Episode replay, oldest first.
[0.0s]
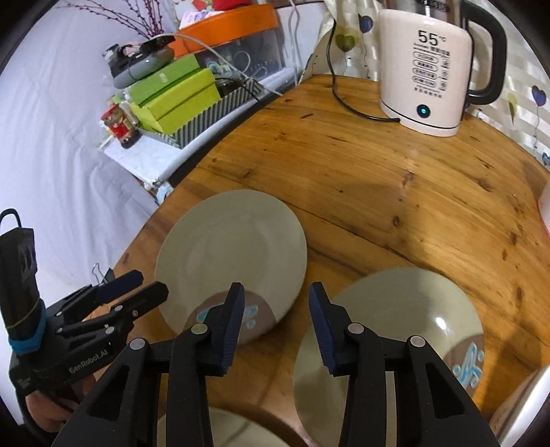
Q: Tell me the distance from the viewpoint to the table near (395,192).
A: 18.7cm
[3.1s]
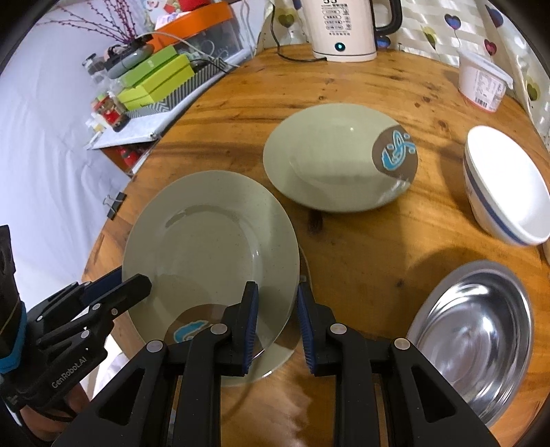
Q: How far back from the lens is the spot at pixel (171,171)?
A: 26.8cm
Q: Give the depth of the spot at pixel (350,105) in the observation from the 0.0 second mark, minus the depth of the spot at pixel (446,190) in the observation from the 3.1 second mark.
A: 14.0cm
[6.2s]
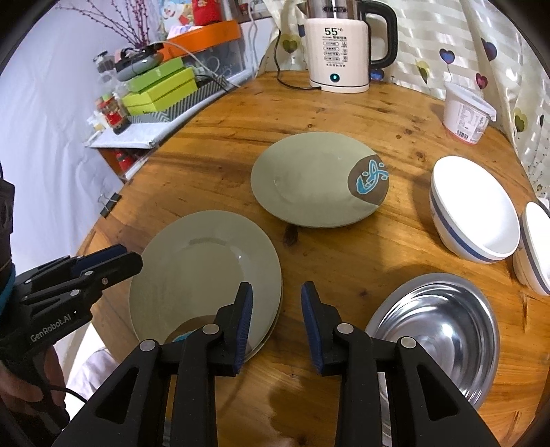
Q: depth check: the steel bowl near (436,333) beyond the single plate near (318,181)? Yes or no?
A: no
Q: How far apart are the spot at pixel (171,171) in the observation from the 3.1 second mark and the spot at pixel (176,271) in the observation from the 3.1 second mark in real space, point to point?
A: 18.2cm
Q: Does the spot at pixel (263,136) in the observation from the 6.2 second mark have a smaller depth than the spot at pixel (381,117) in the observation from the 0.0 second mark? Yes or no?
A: no
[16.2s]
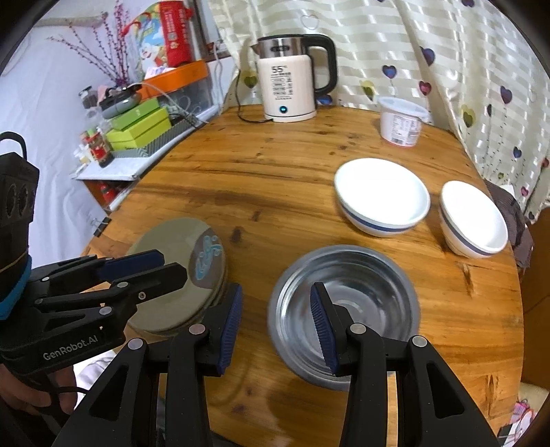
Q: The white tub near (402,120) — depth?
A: 31.7cm
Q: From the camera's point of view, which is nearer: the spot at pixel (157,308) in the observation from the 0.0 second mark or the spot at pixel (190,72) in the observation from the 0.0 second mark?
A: the spot at pixel (157,308) in the observation from the 0.0 second mark
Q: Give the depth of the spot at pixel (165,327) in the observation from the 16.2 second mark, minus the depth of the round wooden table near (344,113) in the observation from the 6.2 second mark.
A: -14.2cm
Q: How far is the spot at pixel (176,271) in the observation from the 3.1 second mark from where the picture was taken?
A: 15.2cm
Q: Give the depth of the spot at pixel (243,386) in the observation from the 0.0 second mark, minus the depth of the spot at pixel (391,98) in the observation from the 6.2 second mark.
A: -20.9cm
